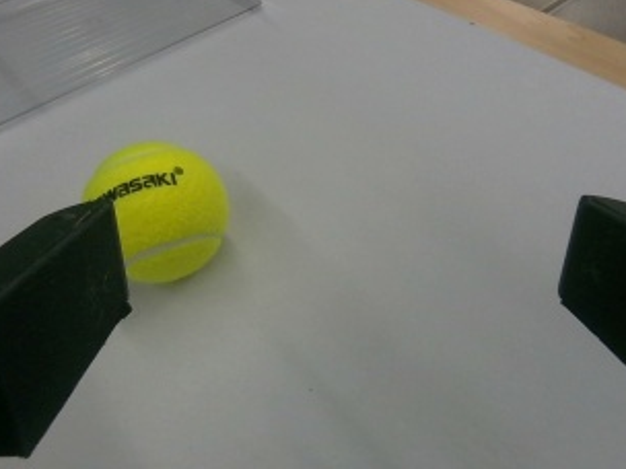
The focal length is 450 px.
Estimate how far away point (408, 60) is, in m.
0.344
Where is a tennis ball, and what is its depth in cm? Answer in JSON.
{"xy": [161, 184], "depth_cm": 18.7}
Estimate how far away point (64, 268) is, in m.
0.070
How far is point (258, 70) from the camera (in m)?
0.341
